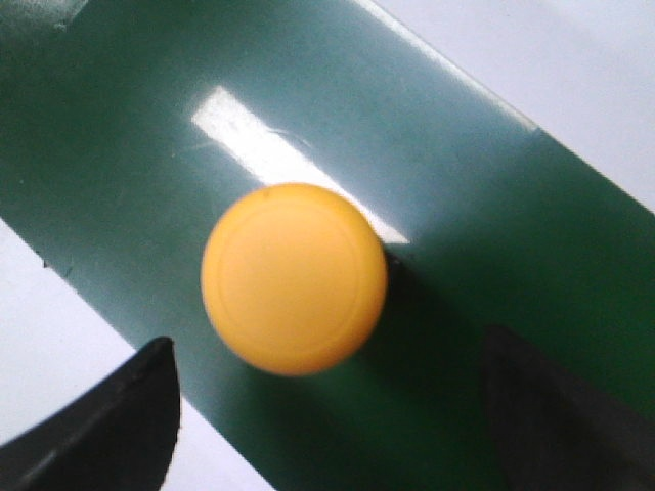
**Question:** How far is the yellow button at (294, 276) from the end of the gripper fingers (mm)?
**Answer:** Around 30 mm to the yellow button at (294, 276).

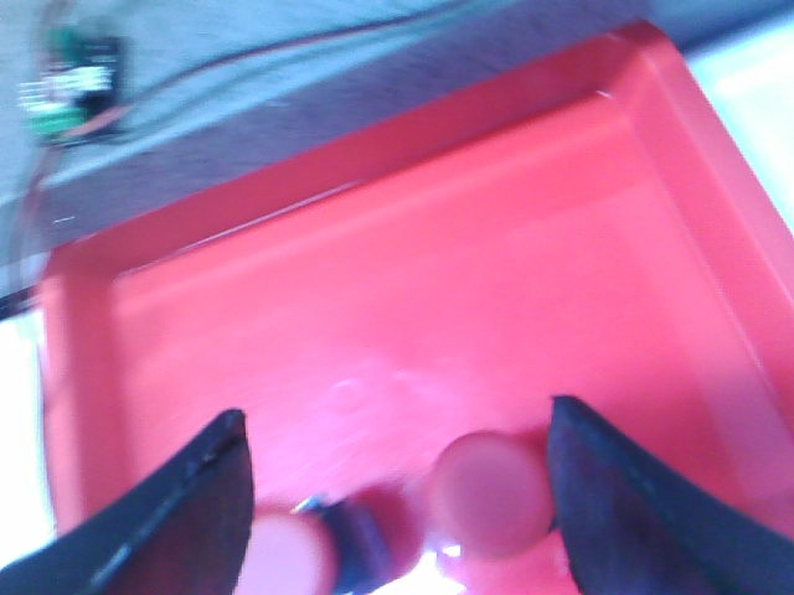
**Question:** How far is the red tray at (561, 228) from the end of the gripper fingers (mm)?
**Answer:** Around 198 mm to the red tray at (561, 228).

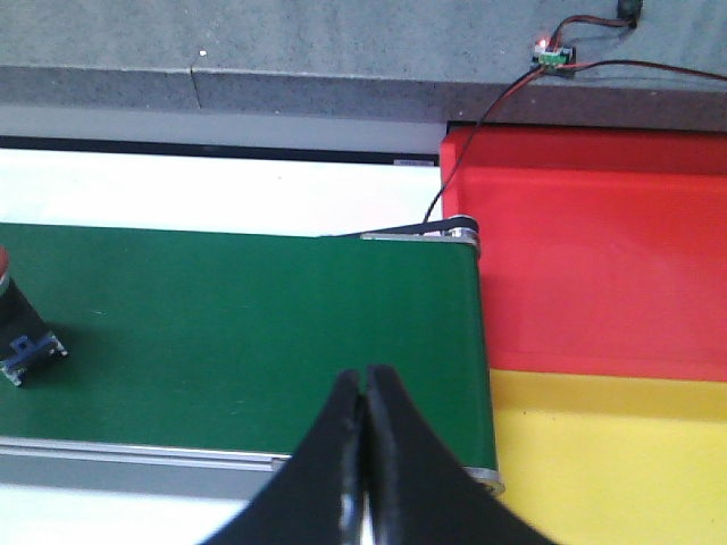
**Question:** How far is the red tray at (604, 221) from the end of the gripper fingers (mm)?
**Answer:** Around 417 mm to the red tray at (604, 221).

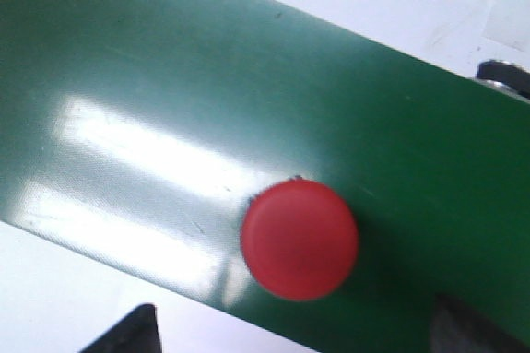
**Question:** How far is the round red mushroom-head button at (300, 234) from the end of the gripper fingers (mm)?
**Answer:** Around 59 mm to the round red mushroom-head button at (300, 234).

